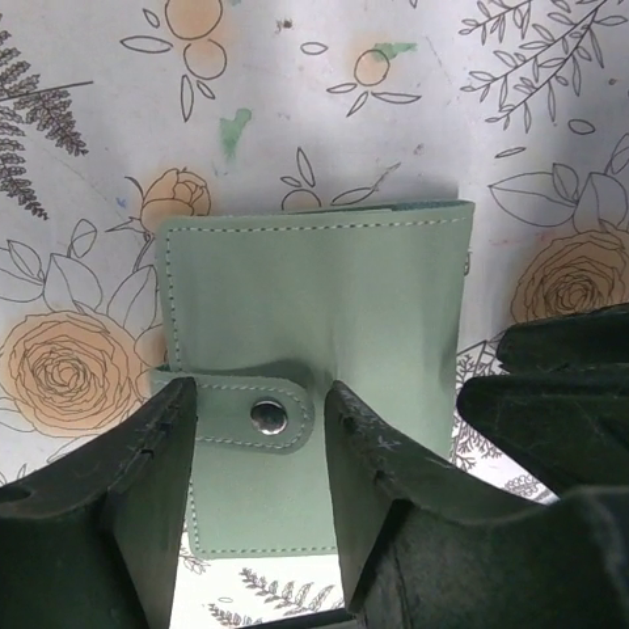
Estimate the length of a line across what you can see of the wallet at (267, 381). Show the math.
Actual size ≈ 8.5 cm
Opposite edges: (152, 386), (453, 375)
Size in pixels = sqrt((453 - 152)^2 + (386 - 375)^2) = 301 px
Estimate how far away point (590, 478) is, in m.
0.123
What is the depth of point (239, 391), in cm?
15.1
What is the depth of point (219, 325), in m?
0.147
